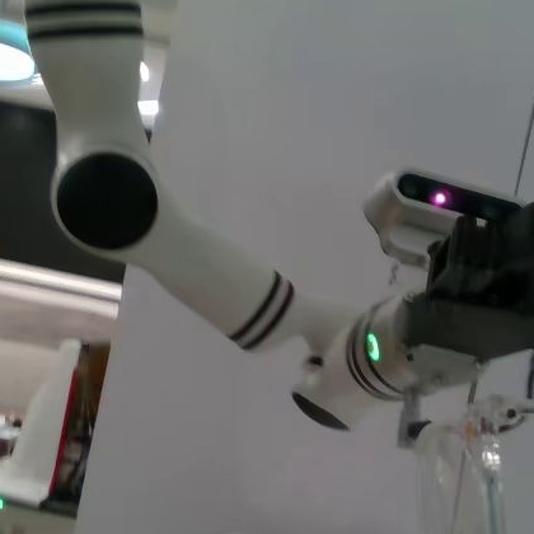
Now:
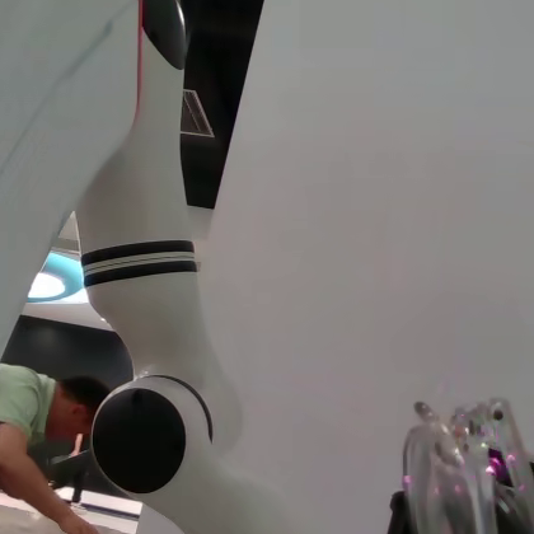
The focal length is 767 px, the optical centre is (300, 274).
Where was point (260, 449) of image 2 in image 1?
[226, 223]
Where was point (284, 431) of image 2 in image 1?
[249, 206]
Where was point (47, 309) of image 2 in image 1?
[18, 95]
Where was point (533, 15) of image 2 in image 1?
out of view
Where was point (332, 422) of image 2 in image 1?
[296, 197]
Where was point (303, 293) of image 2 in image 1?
[267, 67]
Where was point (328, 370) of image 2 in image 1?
[292, 147]
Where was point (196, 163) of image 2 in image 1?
out of view
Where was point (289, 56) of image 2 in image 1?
out of view
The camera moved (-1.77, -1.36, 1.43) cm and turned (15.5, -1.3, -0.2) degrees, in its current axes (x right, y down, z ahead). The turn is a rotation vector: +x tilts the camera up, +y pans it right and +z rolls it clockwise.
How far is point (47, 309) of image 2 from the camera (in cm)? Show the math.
Match in image 1: (18, 95)
Lens distortion: small
With the camera's turn undone = (18, 95) rotated by (-15.5, 1.3, 0.2) degrees = (45, 305)
Shift in y = 305 - 309 = -4 px, too small to triangulate
Depth ~ 389.4 cm
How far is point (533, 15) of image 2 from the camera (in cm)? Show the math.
Match in image 1: out of view, so can't triangulate
Depth ~ 88.0 cm
